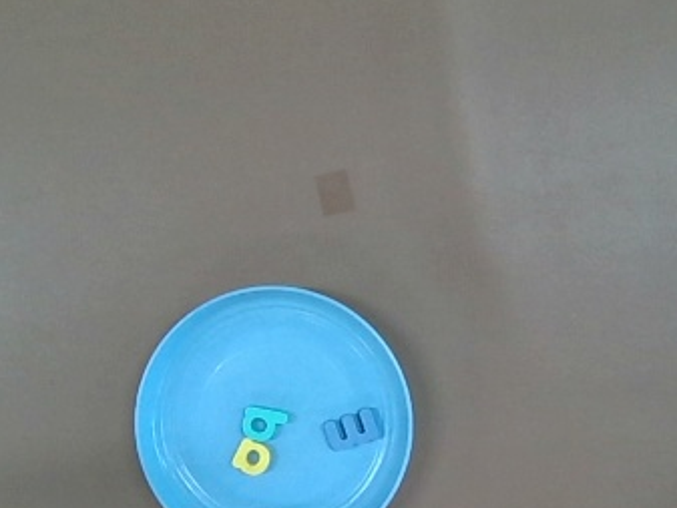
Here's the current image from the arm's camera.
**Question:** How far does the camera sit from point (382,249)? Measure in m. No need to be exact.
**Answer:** 0.57

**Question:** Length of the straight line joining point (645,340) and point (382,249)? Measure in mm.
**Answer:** 201

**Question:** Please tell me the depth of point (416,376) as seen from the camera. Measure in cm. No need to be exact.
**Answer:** 56

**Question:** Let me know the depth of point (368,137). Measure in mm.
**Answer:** 573

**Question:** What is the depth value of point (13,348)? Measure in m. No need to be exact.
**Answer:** 0.58

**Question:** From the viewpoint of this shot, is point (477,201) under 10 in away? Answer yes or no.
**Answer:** No.

